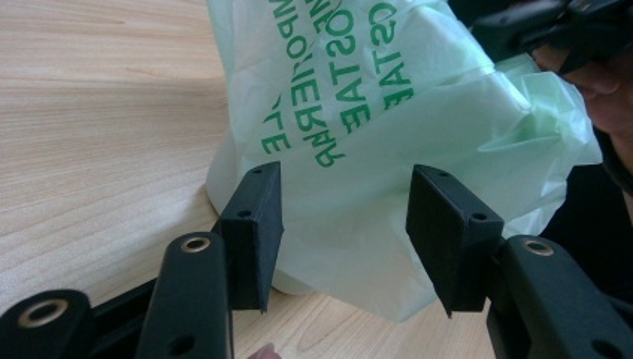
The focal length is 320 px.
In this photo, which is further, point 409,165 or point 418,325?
point 418,325

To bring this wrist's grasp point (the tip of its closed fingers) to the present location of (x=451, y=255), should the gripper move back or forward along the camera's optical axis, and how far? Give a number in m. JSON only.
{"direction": "back", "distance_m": 0.034}

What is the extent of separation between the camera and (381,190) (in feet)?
0.42

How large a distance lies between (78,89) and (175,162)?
7.5 cm

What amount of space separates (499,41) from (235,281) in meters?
0.14

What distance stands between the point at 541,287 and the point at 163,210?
0.18 metres

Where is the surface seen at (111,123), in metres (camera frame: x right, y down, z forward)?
(-0.127, -0.035, 0.200)

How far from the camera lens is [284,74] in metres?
0.12

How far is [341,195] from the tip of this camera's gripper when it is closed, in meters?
0.02

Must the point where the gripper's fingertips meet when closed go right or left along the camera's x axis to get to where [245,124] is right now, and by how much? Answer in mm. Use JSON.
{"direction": "left", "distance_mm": 41}

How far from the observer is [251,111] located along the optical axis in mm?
137

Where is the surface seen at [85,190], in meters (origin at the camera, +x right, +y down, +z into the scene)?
(-0.119, 0.006, 0.167)

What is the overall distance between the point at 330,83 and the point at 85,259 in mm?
136

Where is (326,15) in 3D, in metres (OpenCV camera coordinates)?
(0.004, -0.055, 0.108)

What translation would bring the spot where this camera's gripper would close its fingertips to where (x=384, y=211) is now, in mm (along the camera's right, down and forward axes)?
(17, 7, 19)

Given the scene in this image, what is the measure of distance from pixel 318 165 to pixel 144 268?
104 mm

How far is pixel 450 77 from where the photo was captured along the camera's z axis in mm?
98

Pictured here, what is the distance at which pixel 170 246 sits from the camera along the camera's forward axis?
6.9 centimetres

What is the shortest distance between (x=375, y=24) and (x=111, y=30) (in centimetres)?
24.4

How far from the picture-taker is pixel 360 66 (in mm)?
108

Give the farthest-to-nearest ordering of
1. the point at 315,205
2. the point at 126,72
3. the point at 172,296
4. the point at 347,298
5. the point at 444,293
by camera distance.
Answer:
1. the point at 126,72
2. the point at 347,298
3. the point at 315,205
4. the point at 444,293
5. the point at 172,296

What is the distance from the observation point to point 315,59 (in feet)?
0.38

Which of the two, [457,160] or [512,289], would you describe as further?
[457,160]

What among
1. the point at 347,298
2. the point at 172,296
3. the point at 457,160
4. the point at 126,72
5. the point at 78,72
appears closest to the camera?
the point at 172,296

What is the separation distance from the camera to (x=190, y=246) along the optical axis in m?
0.07

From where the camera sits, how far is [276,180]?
3.98 inches
